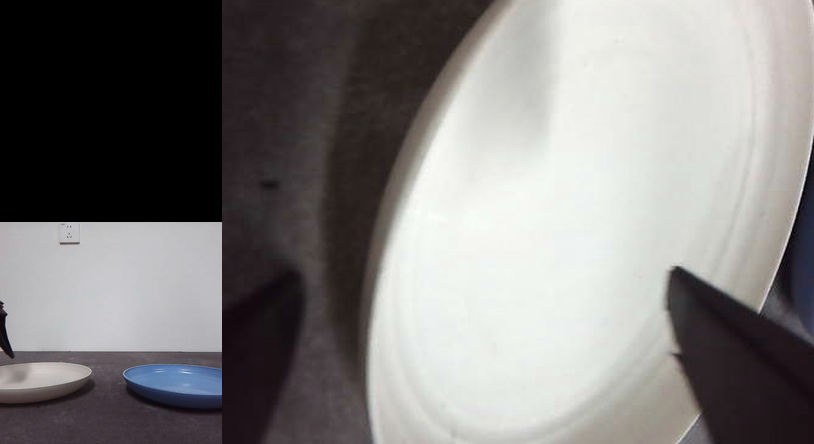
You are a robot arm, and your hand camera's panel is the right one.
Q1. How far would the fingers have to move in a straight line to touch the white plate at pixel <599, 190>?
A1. 76 mm

